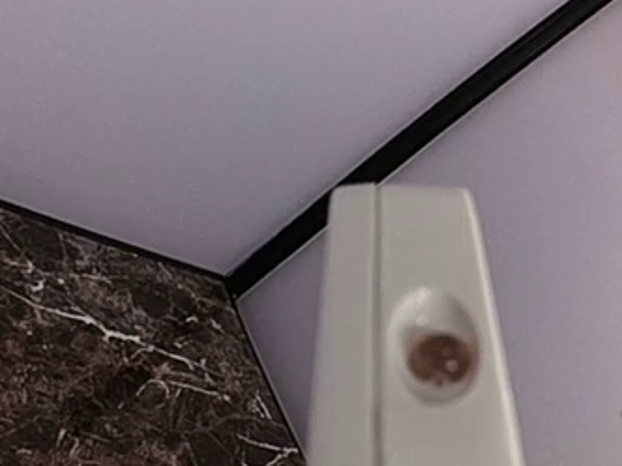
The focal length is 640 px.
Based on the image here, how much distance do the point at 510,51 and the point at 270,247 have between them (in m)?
0.493

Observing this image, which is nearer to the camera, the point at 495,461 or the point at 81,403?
the point at 495,461

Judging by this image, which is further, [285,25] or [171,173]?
[171,173]

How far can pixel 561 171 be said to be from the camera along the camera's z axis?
33.09 inches

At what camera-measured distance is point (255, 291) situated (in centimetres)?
108.7

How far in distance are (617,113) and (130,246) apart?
2.289ft

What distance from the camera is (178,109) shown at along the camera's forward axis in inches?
29.77

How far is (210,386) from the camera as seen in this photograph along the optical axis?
80.8cm

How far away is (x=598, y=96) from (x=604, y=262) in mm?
245

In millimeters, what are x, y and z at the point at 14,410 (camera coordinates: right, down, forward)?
(-277, 159, 536)

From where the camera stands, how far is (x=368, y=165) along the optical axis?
992 millimetres

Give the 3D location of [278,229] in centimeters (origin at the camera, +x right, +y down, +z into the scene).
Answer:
(-5.3, -0.6, 103.8)

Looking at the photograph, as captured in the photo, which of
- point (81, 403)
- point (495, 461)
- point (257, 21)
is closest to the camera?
point (495, 461)

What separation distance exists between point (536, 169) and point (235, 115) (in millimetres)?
422

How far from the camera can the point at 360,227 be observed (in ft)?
0.230

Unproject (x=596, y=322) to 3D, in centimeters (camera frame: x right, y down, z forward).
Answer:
(36.3, 11.5, 75.8)

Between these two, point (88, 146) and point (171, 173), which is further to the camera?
point (171, 173)

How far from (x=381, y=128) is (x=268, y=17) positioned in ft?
0.981

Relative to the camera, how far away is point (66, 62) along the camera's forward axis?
2.071 ft

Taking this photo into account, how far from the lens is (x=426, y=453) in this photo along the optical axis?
0.050 meters

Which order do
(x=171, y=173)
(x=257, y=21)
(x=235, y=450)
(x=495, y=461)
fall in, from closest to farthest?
(x=495, y=461) < (x=257, y=21) < (x=235, y=450) < (x=171, y=173)

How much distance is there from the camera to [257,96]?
79.4 cm
